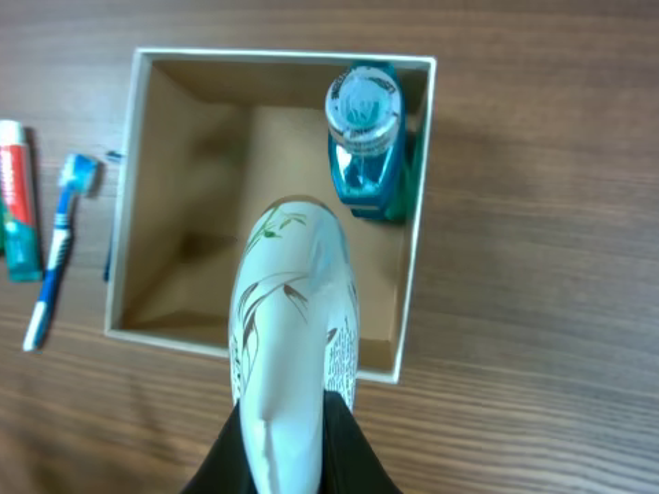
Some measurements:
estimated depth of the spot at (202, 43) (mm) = 376
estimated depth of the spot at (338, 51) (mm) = 363
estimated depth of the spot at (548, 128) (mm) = 345
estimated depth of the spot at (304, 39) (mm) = 366
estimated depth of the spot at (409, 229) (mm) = 271
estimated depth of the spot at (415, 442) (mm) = 355
